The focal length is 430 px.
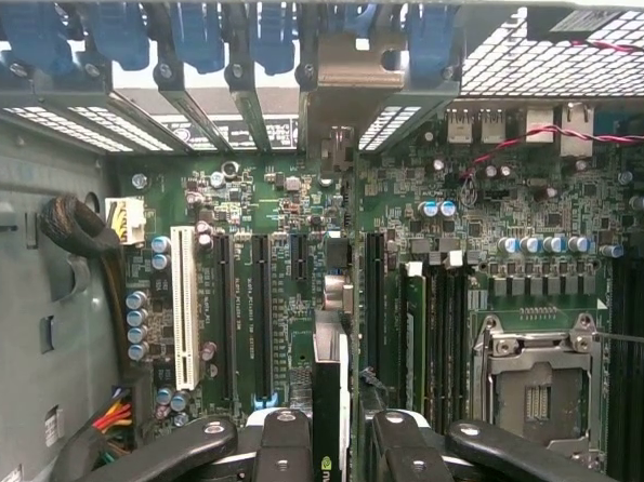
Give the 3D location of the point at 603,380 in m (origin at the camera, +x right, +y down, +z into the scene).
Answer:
(0.164, 0.082, 0.247)

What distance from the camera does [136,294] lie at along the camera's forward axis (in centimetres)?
22.3

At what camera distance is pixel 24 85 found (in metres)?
0.119

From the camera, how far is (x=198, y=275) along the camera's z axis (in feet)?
0.750

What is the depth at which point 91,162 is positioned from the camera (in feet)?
0.682

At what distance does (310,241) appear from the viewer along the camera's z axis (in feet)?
0.766

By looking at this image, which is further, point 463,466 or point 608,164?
point 608,164

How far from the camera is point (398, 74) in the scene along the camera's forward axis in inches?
4.84

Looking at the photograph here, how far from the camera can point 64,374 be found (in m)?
0.180

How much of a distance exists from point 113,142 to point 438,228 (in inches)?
6.71

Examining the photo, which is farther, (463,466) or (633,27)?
(633,27)

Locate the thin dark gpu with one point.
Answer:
(329, 392)

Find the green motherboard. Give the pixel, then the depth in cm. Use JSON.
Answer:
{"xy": [261, 203], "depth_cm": 23.2}

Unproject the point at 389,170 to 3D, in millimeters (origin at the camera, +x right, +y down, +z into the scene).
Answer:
(37, -39, 235)

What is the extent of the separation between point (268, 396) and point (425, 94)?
0.176 m

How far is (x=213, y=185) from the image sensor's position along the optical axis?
229 mm

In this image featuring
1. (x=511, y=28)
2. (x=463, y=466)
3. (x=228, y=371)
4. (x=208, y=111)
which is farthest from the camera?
(x=228, y=371)

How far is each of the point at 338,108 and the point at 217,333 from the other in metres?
0.146

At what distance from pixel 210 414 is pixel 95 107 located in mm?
168
